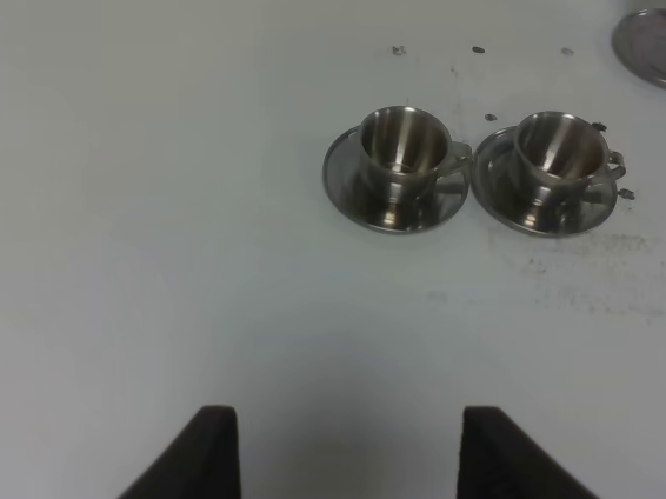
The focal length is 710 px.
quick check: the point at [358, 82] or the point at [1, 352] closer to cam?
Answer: the point at [1, 352]
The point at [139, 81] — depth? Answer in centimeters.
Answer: 48.9 cm
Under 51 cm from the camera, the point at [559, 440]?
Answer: yes
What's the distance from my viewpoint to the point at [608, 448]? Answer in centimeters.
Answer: 35.7 cm
